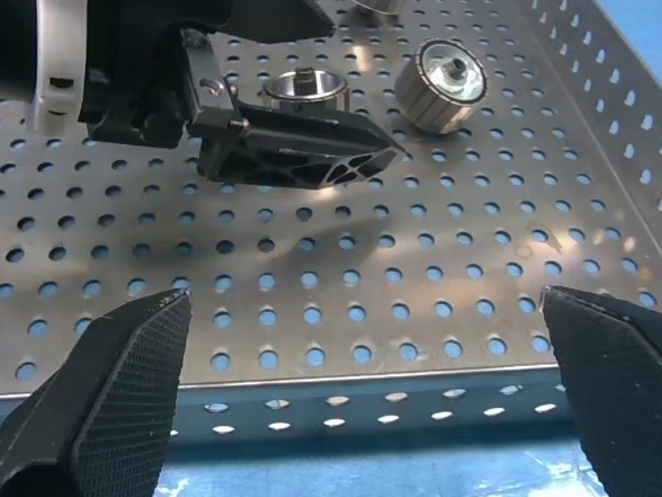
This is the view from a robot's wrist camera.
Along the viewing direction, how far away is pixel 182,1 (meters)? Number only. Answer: 0.143
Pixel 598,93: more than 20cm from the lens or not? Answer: Yep
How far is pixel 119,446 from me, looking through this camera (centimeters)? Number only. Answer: 6.8
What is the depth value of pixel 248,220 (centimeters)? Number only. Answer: 20.7
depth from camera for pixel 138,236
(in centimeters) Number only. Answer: 20.0
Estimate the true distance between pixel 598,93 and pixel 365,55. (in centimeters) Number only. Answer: 11.9
